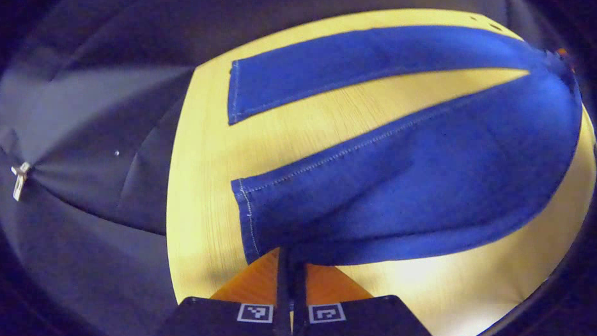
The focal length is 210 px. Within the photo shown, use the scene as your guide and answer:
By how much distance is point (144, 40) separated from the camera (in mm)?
258

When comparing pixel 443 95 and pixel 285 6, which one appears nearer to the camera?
pixel 443 95

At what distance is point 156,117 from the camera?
0.468 meters

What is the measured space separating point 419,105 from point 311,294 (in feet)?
0.867

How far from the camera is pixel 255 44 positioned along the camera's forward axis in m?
0.412

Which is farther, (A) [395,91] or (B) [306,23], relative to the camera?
(B) [306,23]

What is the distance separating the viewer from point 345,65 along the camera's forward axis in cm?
28.3

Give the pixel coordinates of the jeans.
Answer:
[420, 175]

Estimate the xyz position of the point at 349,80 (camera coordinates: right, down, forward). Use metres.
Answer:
(0.075, -0.143, 0.266)

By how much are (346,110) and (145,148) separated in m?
0.524

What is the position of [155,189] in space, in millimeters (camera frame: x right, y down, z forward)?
(-351, 65, 412)

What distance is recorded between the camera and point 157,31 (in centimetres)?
25.7

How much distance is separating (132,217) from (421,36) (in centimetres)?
81.5

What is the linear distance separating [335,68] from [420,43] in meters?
0.201

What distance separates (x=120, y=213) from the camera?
36.1 centimetres

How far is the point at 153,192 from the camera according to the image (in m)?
0.409

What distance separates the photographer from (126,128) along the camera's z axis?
40.8 centimetres

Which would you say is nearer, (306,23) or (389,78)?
(389,78)
